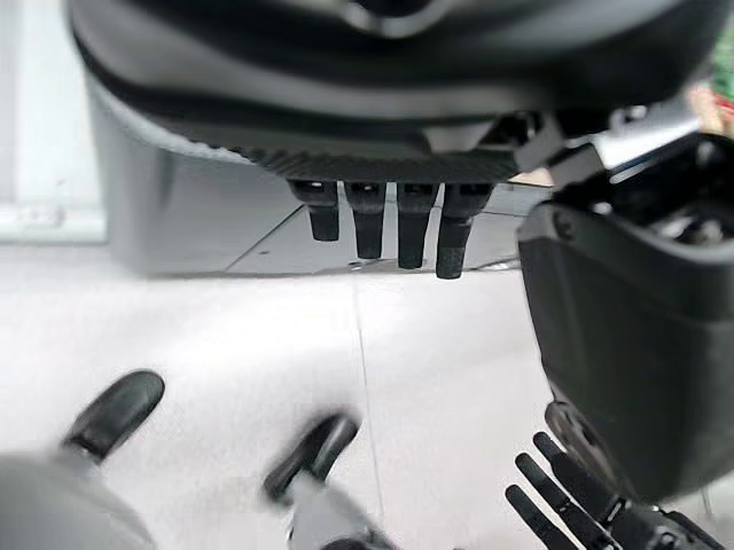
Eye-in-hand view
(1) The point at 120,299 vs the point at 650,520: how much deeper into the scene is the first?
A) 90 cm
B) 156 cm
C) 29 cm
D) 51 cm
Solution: C
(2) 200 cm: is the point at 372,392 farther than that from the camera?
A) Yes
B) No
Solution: B
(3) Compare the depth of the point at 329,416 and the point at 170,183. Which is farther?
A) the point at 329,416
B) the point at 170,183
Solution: A
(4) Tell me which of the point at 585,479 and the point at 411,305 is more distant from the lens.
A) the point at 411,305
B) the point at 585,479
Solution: A
